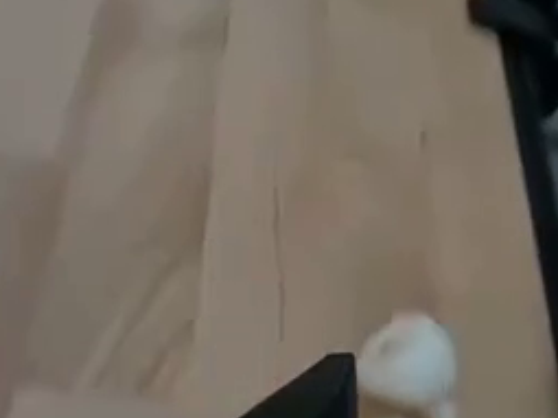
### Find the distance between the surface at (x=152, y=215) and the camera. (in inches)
About 10.1in

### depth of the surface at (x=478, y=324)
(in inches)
About 10.8in

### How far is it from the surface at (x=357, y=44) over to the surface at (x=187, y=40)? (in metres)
About 0.084m

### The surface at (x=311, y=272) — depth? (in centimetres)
About 26.5cm

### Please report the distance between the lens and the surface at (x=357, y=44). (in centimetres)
About 34.8cm

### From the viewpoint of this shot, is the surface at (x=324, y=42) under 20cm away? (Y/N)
N

